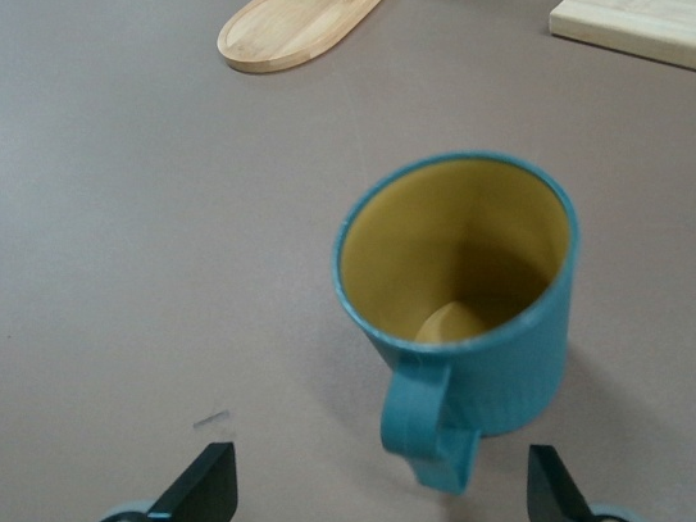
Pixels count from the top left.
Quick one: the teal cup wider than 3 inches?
No.
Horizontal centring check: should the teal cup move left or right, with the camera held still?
Left.
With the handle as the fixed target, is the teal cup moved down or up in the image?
Down.
